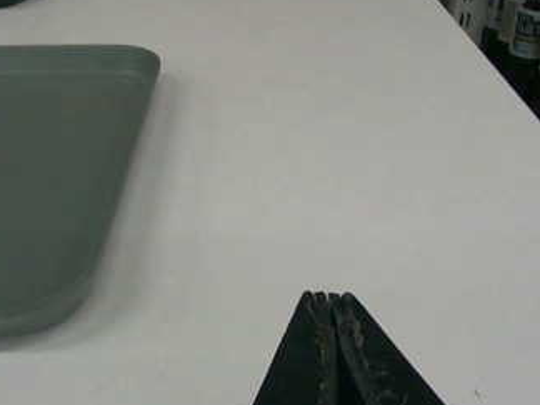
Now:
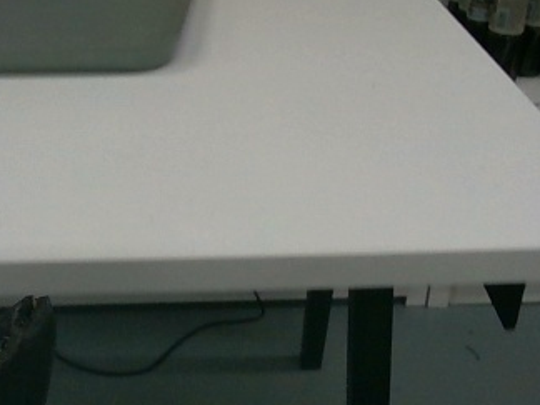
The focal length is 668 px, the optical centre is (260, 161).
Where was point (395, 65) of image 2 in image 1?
[501, 302]
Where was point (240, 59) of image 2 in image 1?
[216, 282]
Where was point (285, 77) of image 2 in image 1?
hidden
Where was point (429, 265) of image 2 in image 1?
out of view
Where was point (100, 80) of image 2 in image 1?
out of view
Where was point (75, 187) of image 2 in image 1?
out of view
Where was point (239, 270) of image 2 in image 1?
out of view
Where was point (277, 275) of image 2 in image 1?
out of view
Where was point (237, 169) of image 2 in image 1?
out of view
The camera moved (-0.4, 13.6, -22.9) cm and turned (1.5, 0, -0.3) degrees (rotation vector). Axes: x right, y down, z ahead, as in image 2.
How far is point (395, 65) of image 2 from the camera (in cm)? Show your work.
Match in image 1: (501, 302)
Lens distortion: small
With the camera's turn undone = (501, 302) rotated by (-1.5, 0, 0.3) degrees = (502, 322)
Disparity in y = 322 - 65 = 257 px
Pixels from centre = 322 - 161 = 161 px
Depth = (focal length × move down - pixels from centre × move ahead) / disparity = (668 × 13.6 - 161 × (-22.9)) / 257 = (9084.8 - (-3686.9)) / 257 = 12771.7 / 257 = 49.7 cm
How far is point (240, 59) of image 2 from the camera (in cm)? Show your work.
Match in image 1: (216, 282)
Lens distortion: small
With the camera's turn undone = (216, 282) rotated by (-1.5, 0, 0.3) degrees = (215, 300)
Disparity in y = 300 - 59 = 241 px
Pixels from centre = 300 - 161 = 139 px
Depth = (focal length × move down - pixels from centre × move ahead) / disparity = (668 × 13.6 - 139 × (-22.9)) / 241 = (9084.8 - (-3183.1)) / 241 = 12267.9 / 241 = 50.9 cm
